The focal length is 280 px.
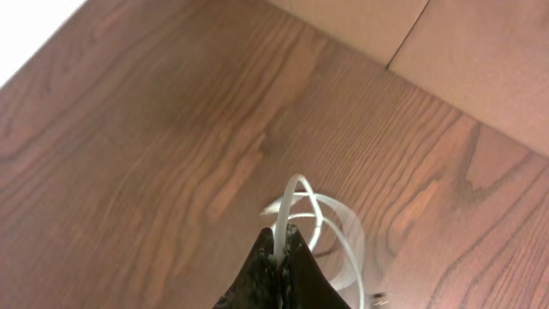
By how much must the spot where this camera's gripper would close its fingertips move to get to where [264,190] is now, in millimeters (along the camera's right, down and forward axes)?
(-8, 7, 226)

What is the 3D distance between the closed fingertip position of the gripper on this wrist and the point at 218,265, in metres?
0.23

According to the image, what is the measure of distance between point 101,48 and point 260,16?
0.22 meters

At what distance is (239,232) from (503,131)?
0.32m

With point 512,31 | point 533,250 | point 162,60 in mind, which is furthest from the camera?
point 162,60

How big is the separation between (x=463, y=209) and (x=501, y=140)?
95 millimetres

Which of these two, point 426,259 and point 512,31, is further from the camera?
point 426,259

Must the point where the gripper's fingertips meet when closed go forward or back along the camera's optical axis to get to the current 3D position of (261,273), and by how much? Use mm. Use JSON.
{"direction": "back", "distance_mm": 25}

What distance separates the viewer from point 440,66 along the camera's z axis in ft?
0.97

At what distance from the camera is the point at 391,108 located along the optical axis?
1.101 ft

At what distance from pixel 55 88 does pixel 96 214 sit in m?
0.19

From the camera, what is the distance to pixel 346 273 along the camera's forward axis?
29.4 cm

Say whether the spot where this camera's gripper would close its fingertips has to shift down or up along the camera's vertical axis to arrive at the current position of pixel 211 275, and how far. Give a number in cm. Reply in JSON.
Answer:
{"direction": "down", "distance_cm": 9.9}

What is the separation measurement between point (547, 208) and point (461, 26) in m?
0.22

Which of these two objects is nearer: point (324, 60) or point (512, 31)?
point (512, 31)

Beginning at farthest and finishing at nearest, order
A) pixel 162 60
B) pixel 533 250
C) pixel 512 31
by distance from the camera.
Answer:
pixel 162 60, pixel 533 250, pixel 512 31

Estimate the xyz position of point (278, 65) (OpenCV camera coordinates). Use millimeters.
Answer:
(8, -113, 359)

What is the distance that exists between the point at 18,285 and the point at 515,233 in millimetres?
549

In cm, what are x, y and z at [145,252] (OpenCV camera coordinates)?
(-14.3, 11.2, 31.2)

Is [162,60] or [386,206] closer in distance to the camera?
[386,206]

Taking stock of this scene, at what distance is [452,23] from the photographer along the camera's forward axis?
24.5cm

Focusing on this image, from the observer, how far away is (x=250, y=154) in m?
0.33

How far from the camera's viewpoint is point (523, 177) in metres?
0.31

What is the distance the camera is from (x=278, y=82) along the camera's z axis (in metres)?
0.35

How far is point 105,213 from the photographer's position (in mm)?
326

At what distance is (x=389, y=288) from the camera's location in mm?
288

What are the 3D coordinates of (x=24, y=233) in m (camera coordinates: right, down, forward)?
(-0.293, 0.095, 0.326)
